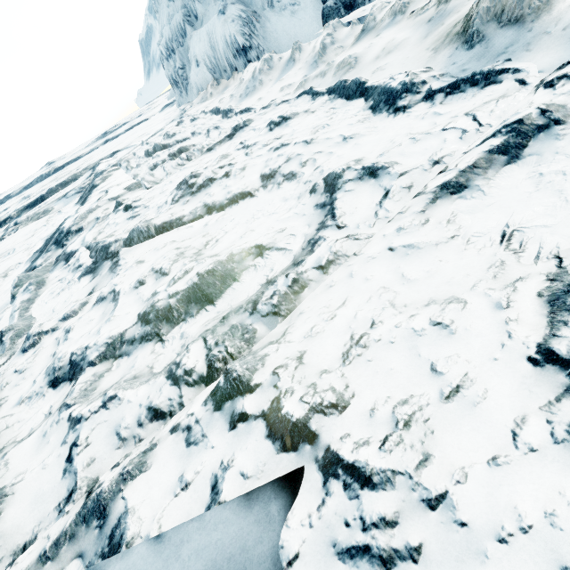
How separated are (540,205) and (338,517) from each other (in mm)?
2671

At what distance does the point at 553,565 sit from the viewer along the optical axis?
1.05 meters

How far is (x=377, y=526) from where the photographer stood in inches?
50.7

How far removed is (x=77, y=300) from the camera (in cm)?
448

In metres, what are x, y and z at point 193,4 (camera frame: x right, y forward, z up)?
(-4.70, 14.67, 14.47)

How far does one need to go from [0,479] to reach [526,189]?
5164 millimetres

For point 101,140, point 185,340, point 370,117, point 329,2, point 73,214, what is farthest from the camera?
point 101,140

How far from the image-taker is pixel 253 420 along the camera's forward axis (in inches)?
73.1

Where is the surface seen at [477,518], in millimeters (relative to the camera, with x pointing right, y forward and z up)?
(811, 1199, -984)

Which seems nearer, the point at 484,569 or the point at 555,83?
the point at 484,569

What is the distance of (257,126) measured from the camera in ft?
23.8

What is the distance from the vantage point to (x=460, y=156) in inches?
121

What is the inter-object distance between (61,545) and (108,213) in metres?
6.77

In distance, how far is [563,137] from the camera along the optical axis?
2609 mm

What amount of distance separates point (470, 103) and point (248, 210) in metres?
3.31

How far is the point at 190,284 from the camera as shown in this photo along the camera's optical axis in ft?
10.5

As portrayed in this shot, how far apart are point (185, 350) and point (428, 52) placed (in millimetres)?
6432

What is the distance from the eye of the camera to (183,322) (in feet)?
10.2

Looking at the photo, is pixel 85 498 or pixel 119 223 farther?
pixel 119 223

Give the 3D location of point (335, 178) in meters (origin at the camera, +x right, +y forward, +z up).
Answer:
(0.61, 3.45, 1.29)

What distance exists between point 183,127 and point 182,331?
33.7 feet

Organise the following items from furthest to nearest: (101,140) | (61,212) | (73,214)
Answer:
1. (101,140)
2. (61,212)
3. (73,214)

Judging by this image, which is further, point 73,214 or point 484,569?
point 73,214
